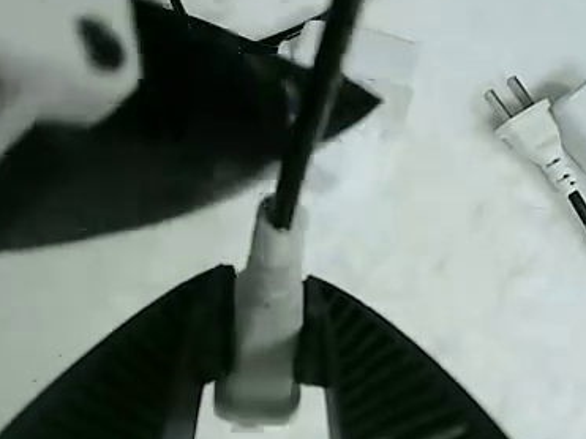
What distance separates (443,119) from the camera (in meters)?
0.298

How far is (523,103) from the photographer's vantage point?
30.4 centimetres

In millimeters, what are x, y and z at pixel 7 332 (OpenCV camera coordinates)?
(-95, 38, 239)

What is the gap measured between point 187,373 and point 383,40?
225 millimetres

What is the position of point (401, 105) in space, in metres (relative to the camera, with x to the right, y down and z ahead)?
(0.045, -0.047, 0.296)

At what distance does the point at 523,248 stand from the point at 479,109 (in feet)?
0.201

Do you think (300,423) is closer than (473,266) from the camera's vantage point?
Yes

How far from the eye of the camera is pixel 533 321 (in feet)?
0.909

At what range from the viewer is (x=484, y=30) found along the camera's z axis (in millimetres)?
316

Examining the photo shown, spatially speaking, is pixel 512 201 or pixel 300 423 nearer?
pixel 300 423

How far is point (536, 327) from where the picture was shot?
27.6 centimetres

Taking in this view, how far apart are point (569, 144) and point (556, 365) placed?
0.088 m

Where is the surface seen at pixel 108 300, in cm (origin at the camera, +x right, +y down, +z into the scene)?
(-6.4, 2.8, 24.9)

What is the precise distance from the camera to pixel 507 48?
316mm

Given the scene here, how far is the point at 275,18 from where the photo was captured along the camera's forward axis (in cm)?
30.0

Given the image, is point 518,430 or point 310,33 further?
point 310,33

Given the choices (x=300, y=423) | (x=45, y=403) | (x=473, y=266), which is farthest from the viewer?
(x=473, y=266)

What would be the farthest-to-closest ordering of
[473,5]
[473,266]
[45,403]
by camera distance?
[473,5] → [473,266] → [45,403]

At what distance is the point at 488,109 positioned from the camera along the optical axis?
0.303m

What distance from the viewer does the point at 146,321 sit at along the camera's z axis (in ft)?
0.382

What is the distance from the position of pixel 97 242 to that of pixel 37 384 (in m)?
0.051

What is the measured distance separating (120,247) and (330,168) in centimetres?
8.6

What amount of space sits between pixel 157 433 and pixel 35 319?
163 mm
